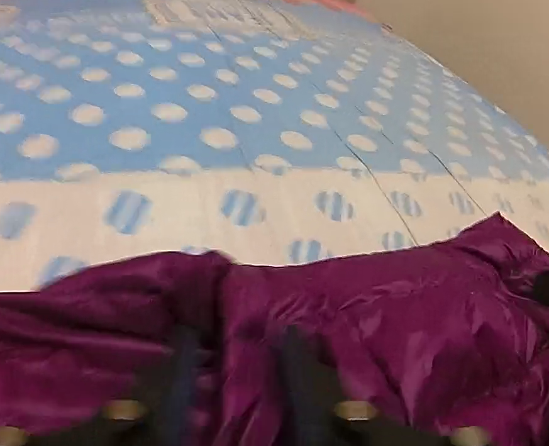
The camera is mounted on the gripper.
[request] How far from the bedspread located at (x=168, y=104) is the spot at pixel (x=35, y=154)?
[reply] About 135 millimetres apart.
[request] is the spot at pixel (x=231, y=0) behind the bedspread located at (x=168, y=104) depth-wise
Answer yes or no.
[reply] yes
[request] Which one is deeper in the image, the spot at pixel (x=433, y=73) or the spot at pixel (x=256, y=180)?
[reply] That would be the spot at pixel (x=433, y=73).
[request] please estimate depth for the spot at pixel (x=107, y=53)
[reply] About 406 millimetres from the camera.
